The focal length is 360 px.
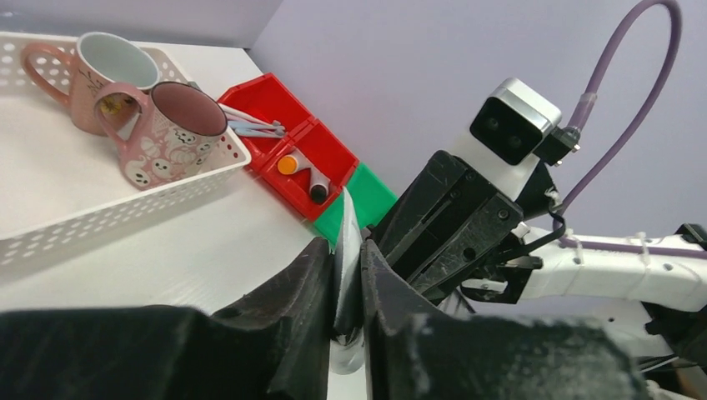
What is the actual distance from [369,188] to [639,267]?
0.477 meters

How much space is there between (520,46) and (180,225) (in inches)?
25.20

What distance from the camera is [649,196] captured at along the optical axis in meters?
0.654

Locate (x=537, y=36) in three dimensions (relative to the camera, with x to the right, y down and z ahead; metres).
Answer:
(0.319, -0.299, 0.638)

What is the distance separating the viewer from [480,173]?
0.791 feet

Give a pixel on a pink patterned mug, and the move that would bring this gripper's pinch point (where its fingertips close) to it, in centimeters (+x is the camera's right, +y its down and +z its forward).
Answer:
[167, 133], offset (-20.2, -9.2, 23.8)

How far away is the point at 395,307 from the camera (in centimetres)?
7.9

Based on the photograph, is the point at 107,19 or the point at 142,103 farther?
the point at 107,19

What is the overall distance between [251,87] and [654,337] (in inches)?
25.84

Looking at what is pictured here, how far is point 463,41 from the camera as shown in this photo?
2.262 ft

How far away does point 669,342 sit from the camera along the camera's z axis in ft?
1.252

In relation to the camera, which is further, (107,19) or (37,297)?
(107,19)

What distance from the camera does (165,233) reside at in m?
0.436

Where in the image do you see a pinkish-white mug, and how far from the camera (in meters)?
(100, 79), 0.370 meters

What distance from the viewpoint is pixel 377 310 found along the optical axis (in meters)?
0.076

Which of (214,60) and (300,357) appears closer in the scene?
(300,357)

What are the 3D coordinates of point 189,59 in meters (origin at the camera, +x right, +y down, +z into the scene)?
(-0.310, -0.266, 0.659)

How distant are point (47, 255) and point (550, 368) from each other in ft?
1.447

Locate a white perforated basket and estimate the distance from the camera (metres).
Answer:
[192, 179], 0.407 metres

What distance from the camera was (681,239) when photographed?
14.61 inches
